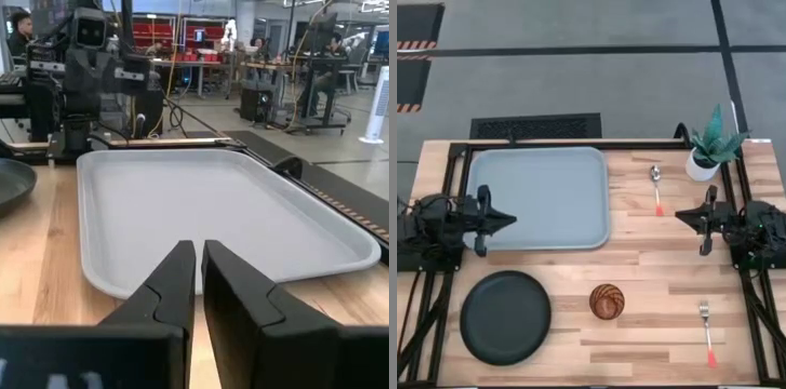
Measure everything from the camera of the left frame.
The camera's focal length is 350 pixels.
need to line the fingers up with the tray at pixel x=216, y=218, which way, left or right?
right
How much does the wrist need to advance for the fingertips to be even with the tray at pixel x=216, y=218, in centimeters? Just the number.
35.6
